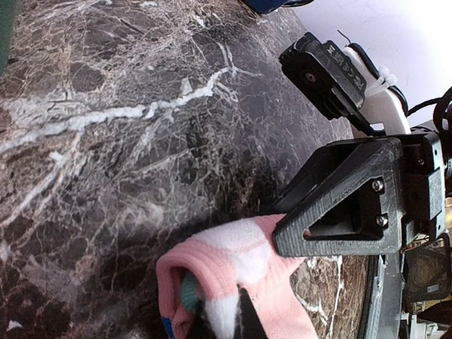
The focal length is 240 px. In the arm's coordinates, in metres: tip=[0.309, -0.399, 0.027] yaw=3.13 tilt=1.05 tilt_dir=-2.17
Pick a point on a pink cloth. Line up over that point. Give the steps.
Pink cloth: pixel (231, 254)
Where the gripper would land: (201, 295)
Offset right in the picture ~ -0.005 m (measured in the arm's xy plane; from this camera angle, the point appears right of the landing spot)
Offset up in the picture ~ 0.019 m
Picture right, in the arm's axes = (cos(yaw), sin(yaw)) = (cos(3.13), sin(3.13)) = (-1.000, 0.012)
Picture up, in the arm's axes = (-sin(yaw), cos(yaw)) = (-0.012, -1.000)
Move = offset right * picture right + offset up * picture up = -0.005 * (-1.000, 0.012) + 0.019 * (-0.012, -1.000) = (0.005, -0.019) m
New position = tip + move = (0.309, -0.399) + (0.005, -0.019) = (0.314, -0.418) m
Distance to move = sqrt(0.005**2 + (-0.019)**2) = 0.01965 m
Lined up before the move (within 0.02 m)? 0.01965 < 0.02, so yes
